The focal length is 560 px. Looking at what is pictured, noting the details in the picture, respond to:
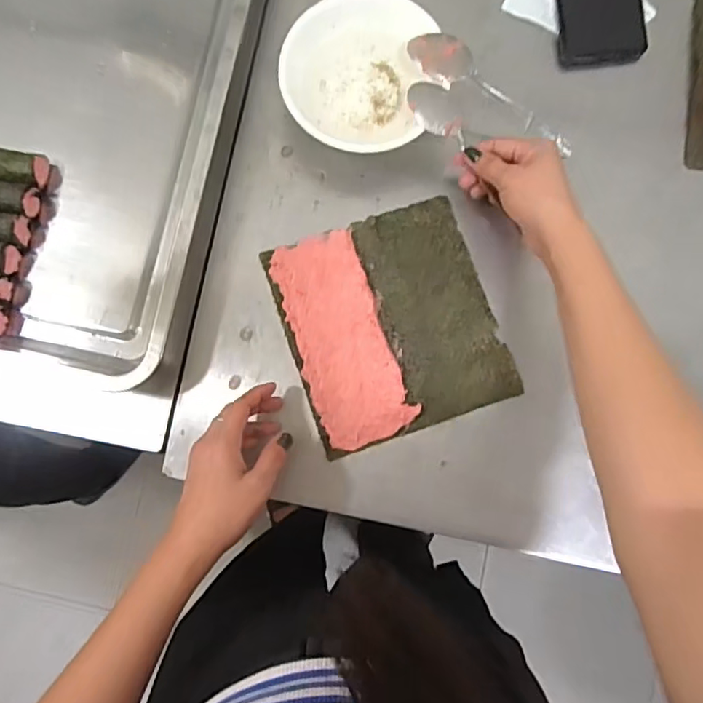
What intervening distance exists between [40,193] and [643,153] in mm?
562

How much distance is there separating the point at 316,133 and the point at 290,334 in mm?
177

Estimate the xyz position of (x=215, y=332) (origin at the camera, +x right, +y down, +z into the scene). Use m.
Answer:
(-0.124, -0.017, 0.507)

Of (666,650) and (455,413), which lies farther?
(455,413)

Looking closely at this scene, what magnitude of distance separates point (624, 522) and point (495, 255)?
0.889 ft

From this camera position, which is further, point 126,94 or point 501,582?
point 501,582

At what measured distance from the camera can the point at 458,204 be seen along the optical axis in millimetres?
525

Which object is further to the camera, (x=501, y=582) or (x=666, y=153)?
(x=501, y=582)

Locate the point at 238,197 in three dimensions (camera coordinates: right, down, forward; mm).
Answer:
(-107, -144, 526)

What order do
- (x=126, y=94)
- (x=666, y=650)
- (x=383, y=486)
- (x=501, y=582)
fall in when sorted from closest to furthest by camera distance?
(x=666, y=650) → (x=383, y=486) → (x=126, y=94) → (x=501, y=582)

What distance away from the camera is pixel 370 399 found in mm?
492

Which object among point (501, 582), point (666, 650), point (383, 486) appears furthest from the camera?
point (501, 582)

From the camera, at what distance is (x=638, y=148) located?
540 millimetres

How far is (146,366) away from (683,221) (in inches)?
19.38

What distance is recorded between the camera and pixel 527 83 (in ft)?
1.794

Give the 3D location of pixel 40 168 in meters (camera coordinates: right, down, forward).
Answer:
(-0.288, -0.169, 0.512)

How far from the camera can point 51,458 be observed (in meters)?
0.973

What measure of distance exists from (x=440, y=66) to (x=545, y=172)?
139mm

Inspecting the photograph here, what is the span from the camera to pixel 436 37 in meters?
0.486

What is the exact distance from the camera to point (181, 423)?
1.621 feet

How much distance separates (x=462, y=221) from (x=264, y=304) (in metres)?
0.197

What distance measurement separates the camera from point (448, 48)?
0.487m

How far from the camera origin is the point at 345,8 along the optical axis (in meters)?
0.509
